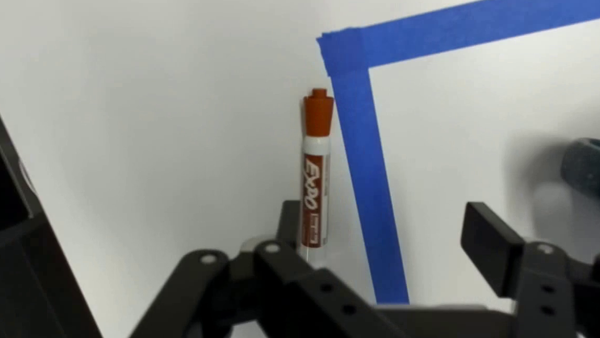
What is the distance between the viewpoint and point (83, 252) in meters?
0.299

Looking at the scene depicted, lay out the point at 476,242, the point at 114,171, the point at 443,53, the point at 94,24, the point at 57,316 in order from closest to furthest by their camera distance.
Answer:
the point at 476,242 → the point at 443,53 → the point at 94,24 → the point at 114,171 → the point at 57,316

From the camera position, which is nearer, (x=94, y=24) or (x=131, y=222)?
(x=94, y=24)

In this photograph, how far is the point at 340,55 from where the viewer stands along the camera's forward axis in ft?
0.754

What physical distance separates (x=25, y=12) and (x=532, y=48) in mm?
306

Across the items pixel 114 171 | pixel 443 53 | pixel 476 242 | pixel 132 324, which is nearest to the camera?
pixel 476 242

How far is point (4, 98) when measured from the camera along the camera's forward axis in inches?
10.55

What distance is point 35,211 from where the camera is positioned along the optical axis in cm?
50.8

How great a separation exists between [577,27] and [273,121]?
18.0cm

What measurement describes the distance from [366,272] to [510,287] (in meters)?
0.151

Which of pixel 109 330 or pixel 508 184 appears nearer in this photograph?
pixel 508 184

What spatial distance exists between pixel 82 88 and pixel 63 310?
51.60 inches

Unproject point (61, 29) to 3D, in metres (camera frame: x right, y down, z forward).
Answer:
(-0.150, -0.088, 0.248)

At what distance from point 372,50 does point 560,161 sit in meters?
0.134

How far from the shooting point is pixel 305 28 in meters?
0.228

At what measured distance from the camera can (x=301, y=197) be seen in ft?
0.839

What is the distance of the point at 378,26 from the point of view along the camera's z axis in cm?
22.2

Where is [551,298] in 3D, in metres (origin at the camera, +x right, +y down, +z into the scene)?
(0.059, 0.030, 0.088)

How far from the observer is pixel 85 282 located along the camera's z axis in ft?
1.011

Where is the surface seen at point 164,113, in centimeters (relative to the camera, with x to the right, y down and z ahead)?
(-8.9, -3.6, 25.6)

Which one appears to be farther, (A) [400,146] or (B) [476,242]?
(A) [400,146]

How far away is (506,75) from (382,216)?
11.3cm

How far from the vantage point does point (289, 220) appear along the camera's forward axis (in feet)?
0.457
